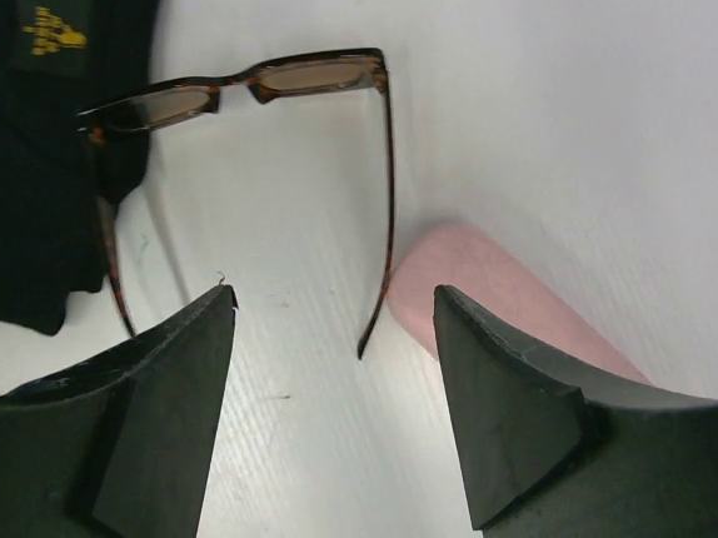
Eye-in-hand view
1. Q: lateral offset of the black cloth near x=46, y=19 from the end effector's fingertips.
5.8 inches left or so.
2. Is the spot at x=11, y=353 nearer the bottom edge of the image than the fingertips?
Yes.
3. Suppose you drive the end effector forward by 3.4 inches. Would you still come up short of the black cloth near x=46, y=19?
Yes.
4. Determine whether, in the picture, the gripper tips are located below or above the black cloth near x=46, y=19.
In the picture, the gripper tips are below the black cloth near x=46, y=19.
